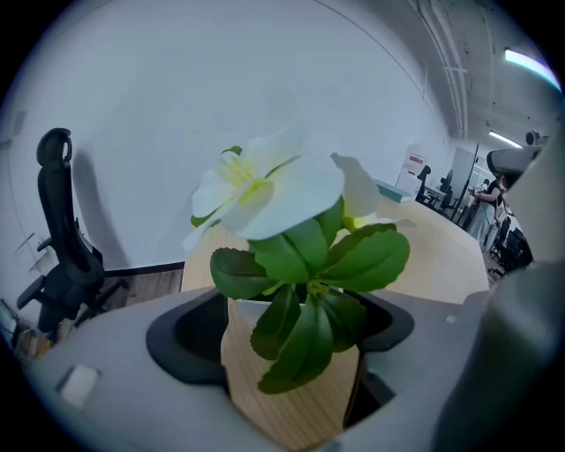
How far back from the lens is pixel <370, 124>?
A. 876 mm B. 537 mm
A. 876 mm
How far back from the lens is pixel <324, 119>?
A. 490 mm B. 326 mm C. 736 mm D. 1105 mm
C. 736 mm
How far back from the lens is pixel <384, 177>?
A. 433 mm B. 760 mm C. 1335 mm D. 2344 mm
C. 1335 mm
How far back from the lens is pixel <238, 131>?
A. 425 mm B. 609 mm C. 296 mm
B. 609 mm
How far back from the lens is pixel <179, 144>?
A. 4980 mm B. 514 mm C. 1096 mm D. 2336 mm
B. 514 mm
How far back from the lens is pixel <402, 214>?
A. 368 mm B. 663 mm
A. 368 mm
